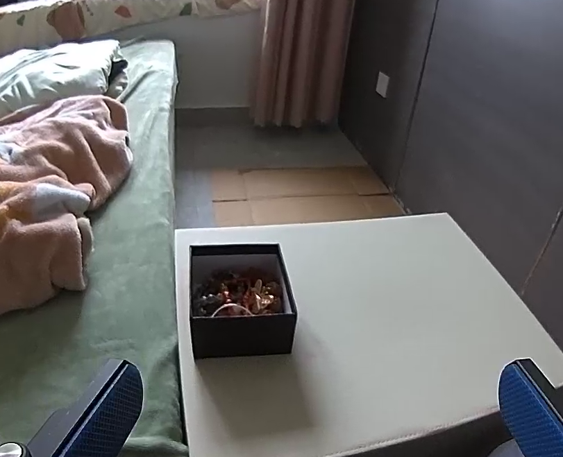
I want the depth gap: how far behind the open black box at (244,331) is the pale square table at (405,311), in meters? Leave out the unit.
0.092
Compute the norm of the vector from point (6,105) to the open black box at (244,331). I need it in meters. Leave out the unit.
0.849
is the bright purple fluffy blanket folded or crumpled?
the fluffy blanket is crumpled, but it's mostly pinkish-brown, not purple.
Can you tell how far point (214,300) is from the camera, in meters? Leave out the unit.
0.443
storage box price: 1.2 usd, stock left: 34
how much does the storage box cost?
1.2 usd
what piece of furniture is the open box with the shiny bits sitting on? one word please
table
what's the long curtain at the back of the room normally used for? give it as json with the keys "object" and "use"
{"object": "curtain", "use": "covering a window to block light and give privacy"}
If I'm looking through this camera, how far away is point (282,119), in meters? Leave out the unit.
1.975
